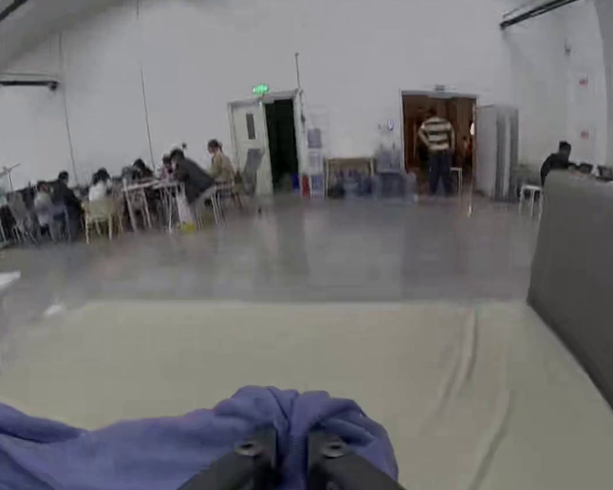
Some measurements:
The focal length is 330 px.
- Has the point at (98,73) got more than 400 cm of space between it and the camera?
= yep
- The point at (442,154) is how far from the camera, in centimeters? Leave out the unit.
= 614.3
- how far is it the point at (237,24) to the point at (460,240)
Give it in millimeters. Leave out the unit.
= 5920
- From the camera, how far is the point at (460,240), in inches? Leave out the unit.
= 139.9
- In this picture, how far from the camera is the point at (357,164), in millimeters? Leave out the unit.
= 6169
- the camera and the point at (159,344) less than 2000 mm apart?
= yep
